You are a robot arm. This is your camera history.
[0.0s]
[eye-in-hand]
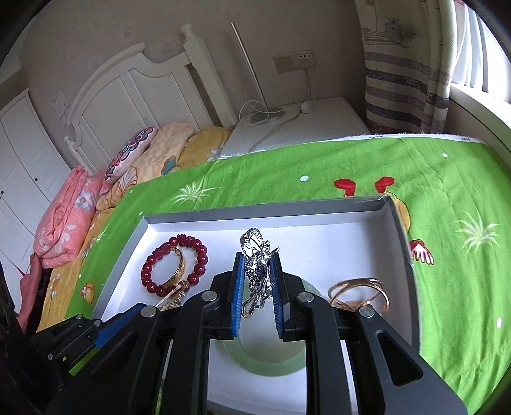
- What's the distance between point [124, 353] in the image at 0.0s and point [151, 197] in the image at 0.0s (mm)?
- 336 mm
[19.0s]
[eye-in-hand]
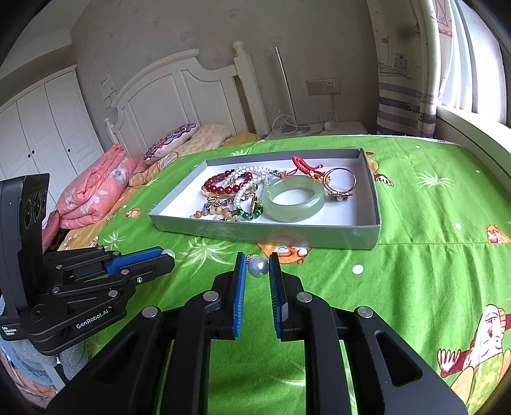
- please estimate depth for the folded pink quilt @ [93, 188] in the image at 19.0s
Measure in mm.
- 813 mm
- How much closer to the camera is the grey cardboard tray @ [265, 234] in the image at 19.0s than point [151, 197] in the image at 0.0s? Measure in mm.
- 140 mm
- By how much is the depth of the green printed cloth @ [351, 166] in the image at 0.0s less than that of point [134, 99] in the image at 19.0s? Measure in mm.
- 922 mm
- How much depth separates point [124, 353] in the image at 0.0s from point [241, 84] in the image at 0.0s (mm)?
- 737 mm
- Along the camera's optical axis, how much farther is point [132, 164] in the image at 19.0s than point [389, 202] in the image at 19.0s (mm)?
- 911 mm
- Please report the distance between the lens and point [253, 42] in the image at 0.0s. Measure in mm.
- 615 mm
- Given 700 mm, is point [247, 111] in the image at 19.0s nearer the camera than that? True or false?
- False
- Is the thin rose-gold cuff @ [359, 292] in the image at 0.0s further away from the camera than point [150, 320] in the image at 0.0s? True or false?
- True
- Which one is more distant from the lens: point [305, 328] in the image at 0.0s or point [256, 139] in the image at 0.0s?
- Point [256, 139] in the image at 0.0s
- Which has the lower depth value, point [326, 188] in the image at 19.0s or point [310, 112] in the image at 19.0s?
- Point [326, 188] in the image at 19.0s
